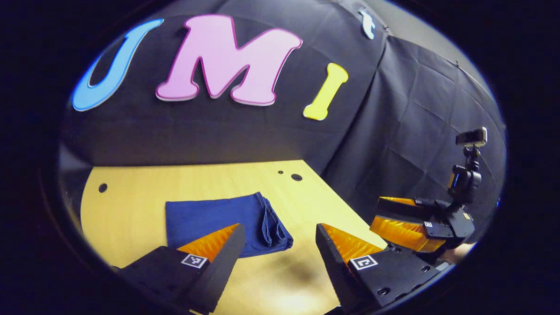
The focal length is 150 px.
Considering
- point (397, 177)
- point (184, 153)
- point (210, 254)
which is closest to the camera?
point (210, 254)

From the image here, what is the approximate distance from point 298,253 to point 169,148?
1.802 feet

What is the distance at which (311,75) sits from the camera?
43.5 centimetres

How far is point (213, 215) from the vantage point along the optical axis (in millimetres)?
385

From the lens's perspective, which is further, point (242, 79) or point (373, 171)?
point (373, 171)

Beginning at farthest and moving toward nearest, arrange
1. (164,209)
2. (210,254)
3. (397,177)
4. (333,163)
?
(333,163) → (397,177) → (164,209) → (210,254)

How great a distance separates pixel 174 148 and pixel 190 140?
0.070 m

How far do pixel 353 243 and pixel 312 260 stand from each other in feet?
1.166

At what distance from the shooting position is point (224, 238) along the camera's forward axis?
0.330 feet

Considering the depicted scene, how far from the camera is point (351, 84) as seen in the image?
21.40 inches

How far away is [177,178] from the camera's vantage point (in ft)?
1.486

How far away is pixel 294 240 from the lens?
0.385 metres

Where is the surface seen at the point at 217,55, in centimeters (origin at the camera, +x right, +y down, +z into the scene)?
(-15.7, -28.9, 26.4)

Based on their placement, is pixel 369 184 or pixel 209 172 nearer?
pixel 209 172

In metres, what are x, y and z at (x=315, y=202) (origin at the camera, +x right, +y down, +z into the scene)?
(0.142, 0.205, 0.565)

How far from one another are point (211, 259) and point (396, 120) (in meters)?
0.921

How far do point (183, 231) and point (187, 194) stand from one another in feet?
0.524

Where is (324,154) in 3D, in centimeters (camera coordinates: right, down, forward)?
(27.0, -2.3, 87.4)

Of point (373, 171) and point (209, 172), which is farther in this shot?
point (373, 171)

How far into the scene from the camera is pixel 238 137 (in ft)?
1.702

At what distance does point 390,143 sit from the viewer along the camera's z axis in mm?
665

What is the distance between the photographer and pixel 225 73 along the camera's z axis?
12.46 inches

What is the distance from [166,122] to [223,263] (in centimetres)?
43.7
